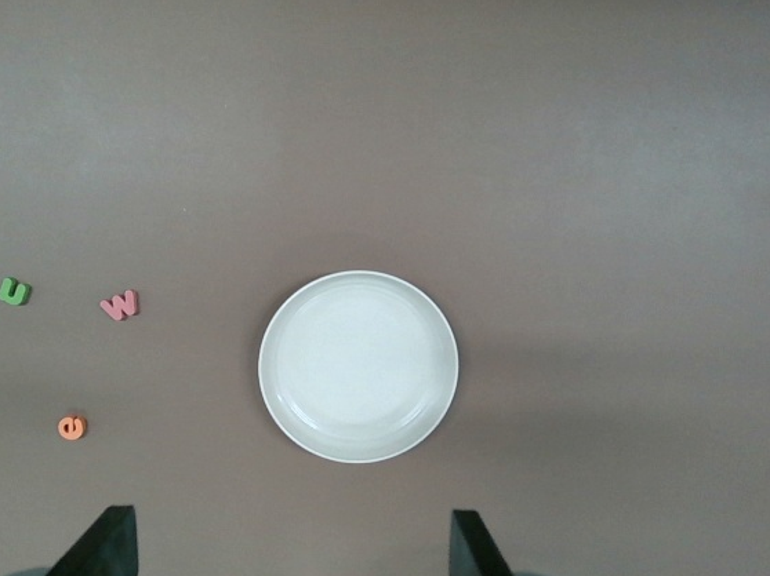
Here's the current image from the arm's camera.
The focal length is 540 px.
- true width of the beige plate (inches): 7.9
